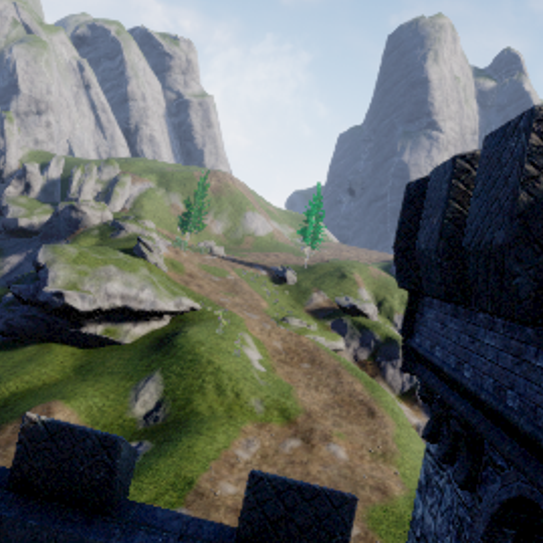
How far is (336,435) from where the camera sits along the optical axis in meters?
41.6

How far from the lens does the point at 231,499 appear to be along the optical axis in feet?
109

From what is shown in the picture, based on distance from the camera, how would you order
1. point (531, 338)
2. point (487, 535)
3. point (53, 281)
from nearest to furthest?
point (531, 338), point (487, 535), point (53, 281)

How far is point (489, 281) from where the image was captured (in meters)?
6.15

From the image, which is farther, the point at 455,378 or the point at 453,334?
the point at 453,334

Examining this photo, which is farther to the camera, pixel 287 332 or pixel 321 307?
pixel 321 307

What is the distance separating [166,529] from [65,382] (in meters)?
38.3

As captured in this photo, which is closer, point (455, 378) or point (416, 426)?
point (455, 378)

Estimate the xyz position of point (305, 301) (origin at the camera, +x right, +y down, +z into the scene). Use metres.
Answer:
(3.49, 2.99, 70.35)

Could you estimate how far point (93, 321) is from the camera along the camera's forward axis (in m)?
50.6

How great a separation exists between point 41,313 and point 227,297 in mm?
17417

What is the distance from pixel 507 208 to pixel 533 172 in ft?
1.19

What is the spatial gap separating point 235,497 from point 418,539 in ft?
80.5

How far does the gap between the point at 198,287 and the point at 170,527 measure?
5375 cm

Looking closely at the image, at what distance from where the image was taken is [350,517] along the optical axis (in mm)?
8318

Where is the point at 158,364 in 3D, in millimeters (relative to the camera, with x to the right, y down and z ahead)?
(-7884, 6221, 44926)

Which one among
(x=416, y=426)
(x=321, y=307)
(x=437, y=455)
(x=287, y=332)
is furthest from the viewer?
(x=321, y=307)

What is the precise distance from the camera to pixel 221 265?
72421 millimetres

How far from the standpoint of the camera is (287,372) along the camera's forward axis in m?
49.4

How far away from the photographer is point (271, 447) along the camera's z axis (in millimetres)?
39177

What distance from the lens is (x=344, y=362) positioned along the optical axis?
53027 mm

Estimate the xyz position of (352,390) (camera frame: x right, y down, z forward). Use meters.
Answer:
(5.66, 8.35, 48.07)

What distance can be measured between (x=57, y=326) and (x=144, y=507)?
4448cm
